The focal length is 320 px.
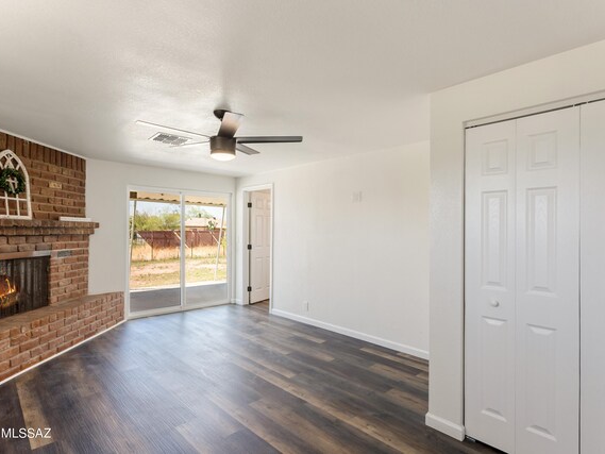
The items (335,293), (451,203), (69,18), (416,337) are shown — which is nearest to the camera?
(69,18)

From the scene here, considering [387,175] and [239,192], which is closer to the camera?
[387,175]

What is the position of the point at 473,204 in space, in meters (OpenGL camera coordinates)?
(1.18, 0.15, -2.26)

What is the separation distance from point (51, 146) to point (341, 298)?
4246mm

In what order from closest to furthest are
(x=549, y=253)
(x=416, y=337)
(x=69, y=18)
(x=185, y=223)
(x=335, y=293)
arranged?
(x=69, y=18)
(x=549, y=253)
(x=416, y=337)
(x=335, y=293)
(x=185, y=223)

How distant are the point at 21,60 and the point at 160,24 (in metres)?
1.04

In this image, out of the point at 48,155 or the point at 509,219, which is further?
the point at 48,155

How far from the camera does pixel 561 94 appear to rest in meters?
1.91

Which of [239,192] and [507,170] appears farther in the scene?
[239,192]

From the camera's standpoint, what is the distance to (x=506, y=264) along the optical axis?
2.13 metres

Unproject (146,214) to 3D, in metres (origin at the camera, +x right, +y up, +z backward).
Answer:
(-2.59, 0.21, -5.34)

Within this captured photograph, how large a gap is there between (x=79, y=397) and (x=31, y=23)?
9.06ft

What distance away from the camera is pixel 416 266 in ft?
12.5

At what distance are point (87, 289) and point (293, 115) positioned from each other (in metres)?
3.94

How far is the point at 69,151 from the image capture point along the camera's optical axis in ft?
14.0

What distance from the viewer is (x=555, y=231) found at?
196 cm

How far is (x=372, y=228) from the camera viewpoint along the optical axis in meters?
4.23

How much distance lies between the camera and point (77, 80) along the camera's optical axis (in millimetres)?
2224

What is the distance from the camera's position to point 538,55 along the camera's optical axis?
195 cm

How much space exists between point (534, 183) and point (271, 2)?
1.83m

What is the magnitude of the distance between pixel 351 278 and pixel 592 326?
2809 millimetres

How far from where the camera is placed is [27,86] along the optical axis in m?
2.33

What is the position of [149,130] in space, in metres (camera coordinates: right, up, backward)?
(-1.57, 0.99, -3.31)
